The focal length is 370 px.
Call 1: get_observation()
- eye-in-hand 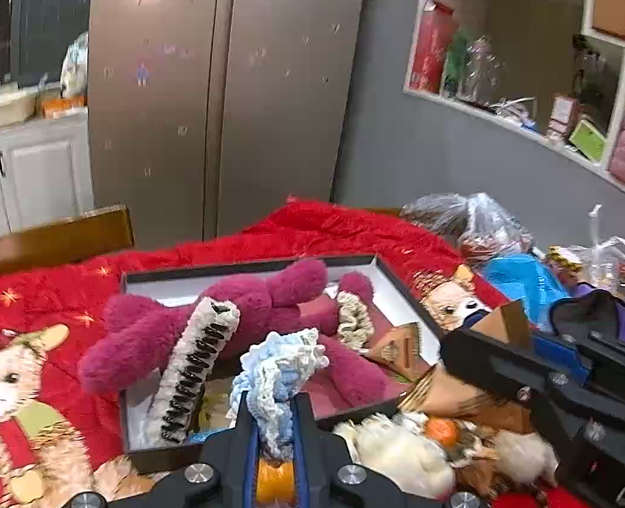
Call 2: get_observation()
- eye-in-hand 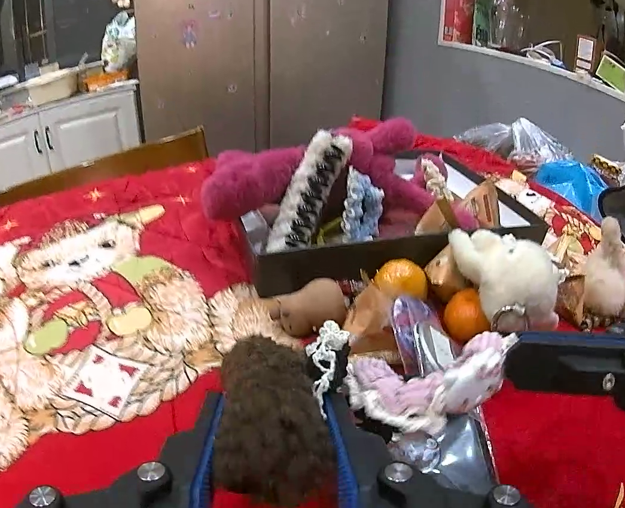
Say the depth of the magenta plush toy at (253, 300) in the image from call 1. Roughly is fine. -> about 276 mm
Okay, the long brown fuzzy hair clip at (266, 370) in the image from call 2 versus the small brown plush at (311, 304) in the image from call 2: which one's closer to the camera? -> the long brown fuzzy hair clip
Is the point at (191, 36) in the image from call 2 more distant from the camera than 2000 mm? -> no
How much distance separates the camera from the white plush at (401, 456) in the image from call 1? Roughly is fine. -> about 209 mm
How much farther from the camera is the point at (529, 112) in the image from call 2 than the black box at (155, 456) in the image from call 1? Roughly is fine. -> 642 mm
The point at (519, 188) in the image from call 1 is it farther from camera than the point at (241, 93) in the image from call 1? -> no
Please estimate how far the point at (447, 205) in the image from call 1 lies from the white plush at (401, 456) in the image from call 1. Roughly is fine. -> about 625 mm
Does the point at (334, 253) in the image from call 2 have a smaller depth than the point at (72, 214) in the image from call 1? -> yes
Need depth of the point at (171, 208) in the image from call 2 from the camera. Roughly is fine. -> about 379 mm
